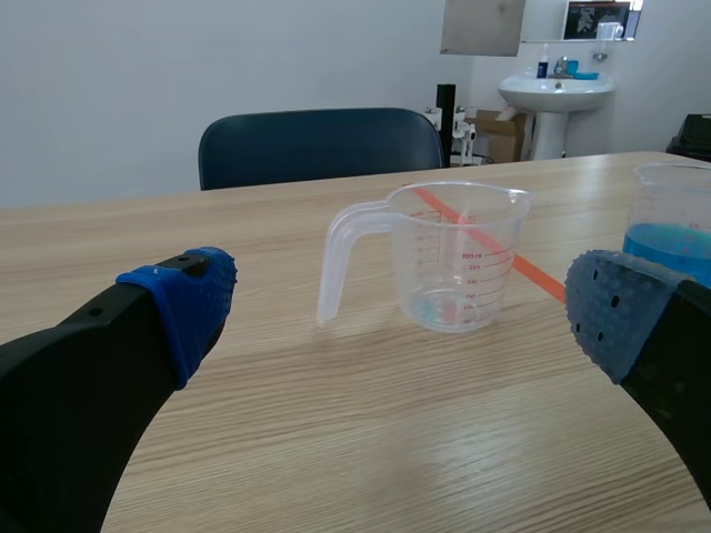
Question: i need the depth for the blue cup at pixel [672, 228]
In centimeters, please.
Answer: Depth: 33.0 centimeters.

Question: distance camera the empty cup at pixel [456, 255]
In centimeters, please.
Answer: 26.4 centimeters from the camera.

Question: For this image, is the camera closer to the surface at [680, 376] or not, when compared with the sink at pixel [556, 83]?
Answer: yes

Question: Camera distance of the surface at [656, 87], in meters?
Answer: Approximately 2.201 meters.

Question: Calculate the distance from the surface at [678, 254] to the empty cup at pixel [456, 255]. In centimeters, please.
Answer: 20.3 centimeters or so.

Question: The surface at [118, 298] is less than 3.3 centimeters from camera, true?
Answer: no

